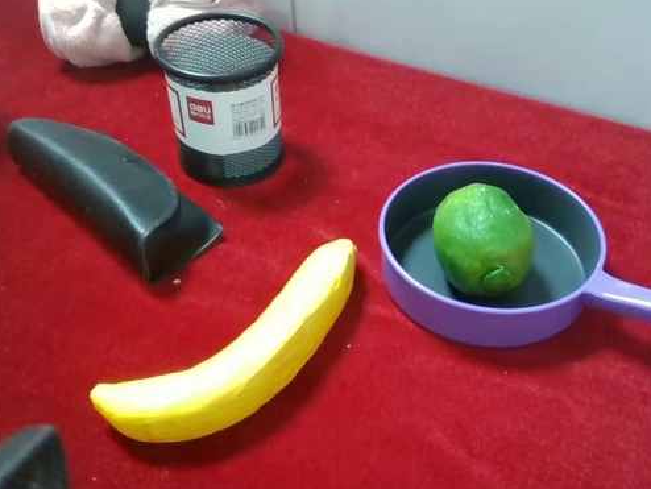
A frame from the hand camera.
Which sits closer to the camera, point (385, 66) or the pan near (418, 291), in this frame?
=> The pan near (418, 291)
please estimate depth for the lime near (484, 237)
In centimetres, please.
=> Roughly 48.2 centimetres
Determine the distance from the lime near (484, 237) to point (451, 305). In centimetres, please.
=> Roughly 4.6 centimetres
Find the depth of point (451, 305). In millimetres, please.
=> Roughly 473 millimetres
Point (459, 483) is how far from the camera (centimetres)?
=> Roughly 42.5 centimetres
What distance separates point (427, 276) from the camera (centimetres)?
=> Roughly 53.5 centimetres
